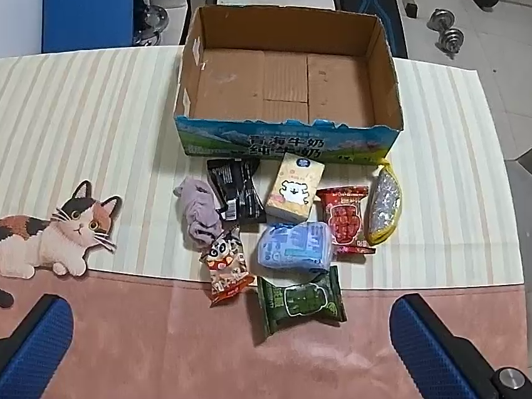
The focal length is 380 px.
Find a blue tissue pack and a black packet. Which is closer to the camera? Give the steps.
Blue tissue pack: pixel (294, 248), depth ≈ 51.4 cm
Black packet: pixel (238, 188), depth ≈ 58.5 cm
Compare the depths: 51.4 < 58.5
Answer: blue tissue pack
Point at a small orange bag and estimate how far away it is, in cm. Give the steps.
Pixel: (227, 274)
Opposite edges: (214, 240), (235, 295)
Span in pixels = √((235 − 214)² + (295 − 240)²) = 59 px
Real span ≈ 8.2 cm
Depth = focal length × real span ÷ span in pixels = 380 × 8.2 ÷ 59 = 52.8 cm
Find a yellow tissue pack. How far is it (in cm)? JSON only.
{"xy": [294, 191], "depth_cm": 55.4}
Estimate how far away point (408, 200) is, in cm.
58.8
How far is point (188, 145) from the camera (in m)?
0.597
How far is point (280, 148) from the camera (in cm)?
58.7
